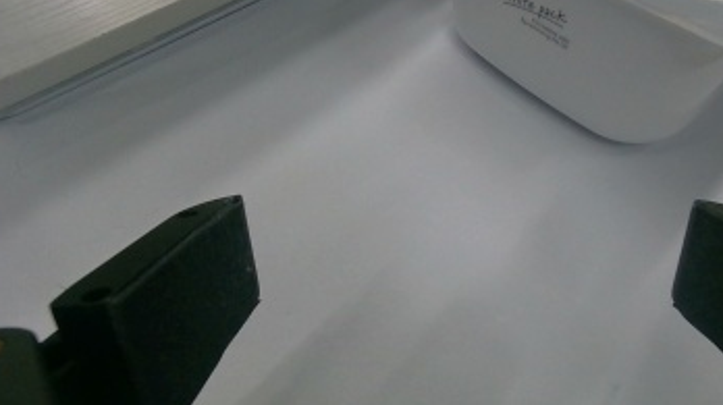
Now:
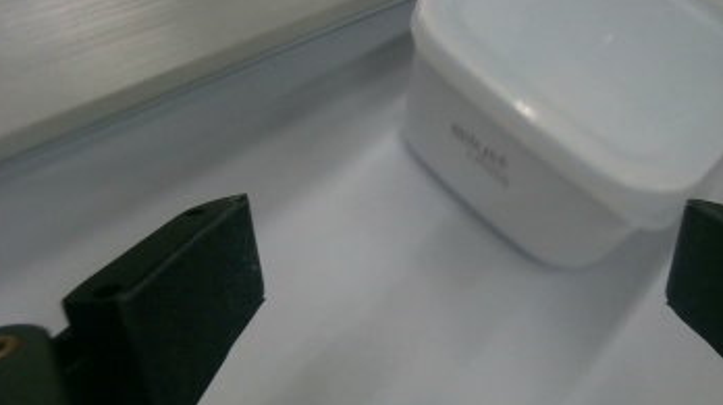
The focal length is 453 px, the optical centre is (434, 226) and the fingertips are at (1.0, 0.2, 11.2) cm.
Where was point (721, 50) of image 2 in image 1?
out of view
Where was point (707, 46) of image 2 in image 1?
out of view
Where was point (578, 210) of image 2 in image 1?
[655, 55]
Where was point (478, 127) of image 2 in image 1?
out of view
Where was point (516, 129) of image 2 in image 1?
out of view
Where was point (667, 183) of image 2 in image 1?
out of view
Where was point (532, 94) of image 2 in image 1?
out of view
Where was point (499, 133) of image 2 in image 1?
out of view
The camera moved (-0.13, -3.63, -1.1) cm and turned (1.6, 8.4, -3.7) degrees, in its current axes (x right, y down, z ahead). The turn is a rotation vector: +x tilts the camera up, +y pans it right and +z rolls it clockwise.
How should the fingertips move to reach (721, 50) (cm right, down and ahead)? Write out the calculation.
Same point in image 1: out of view, so can't triangulate
Estimated depth ≈ 17.1 cm
Right of the camera ≈ 11.0 cm
Down from the camera ≈ -6.7 cm
Offset = (right, down, depth) − fingertips = (11.0, -6.7, 17.1) − (1.0, 0.2, 11.2) = (10.0, -6.9, 5.9) cm
If I closed now, would that point be between the fingertips? no
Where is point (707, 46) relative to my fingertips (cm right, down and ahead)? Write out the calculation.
Same point in image 1: out of view, so can't triangulate
Estimated depth ≈ 17.2 cm
Right of the camera = (x − centre x) × depth ÷ focal length = (707 − 434) × 17.2 ÷ 453 = 10.4 cm
Down from the camera = (y − centre y) × depth ÷ focal length = (46 − 226) × 17.2 ÷ 453 = -6.8 cm
Offset = (right, down, depth) − fingertips = (10.4, -6.8, 17.2) − (1.0, 0.2, 11.2) = (9.4, -7.0, 6.0) cm
If I closed now, would that point be between the fingertips? no
